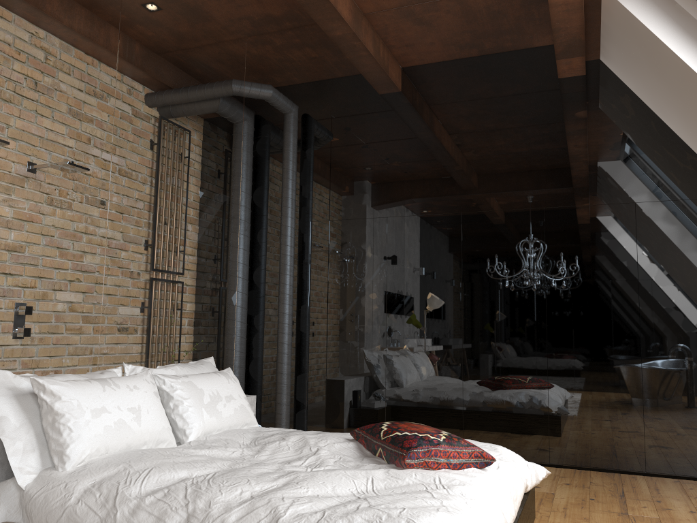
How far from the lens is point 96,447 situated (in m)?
2.56

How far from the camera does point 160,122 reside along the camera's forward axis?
398 cm

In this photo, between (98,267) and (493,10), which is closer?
(98,267)

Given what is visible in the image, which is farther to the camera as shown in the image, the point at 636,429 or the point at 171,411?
the point at 636,429

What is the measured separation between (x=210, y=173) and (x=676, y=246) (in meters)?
3.49

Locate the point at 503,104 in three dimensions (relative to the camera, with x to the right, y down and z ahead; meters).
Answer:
(1.30, -1.32, 5.06)

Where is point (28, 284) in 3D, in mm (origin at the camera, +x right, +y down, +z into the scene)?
(-1599, 117, 3014)

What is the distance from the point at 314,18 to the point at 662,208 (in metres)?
2.91

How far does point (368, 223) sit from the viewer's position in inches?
212

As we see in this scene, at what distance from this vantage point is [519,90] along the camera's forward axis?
16.5 feet

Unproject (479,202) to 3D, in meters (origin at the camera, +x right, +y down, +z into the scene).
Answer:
(1.09, -0.49, 5.04)

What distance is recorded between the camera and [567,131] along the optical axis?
4.84 m

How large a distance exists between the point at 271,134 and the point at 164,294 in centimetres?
245

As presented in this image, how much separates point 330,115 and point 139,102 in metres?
2.22

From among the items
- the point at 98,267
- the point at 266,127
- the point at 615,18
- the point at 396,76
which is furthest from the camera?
the point at 266,127

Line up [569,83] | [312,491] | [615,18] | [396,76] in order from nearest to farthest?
[312,491] → [615,18] → [569,83] → [396,76]

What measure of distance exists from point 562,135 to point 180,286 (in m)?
3.19

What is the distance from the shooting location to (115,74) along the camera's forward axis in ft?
11.9

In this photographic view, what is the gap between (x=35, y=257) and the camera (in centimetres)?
306

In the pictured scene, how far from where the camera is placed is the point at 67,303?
127 inches

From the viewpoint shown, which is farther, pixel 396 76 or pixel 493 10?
pixel 396 76

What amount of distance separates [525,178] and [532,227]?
0.41m

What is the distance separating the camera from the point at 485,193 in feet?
16.5
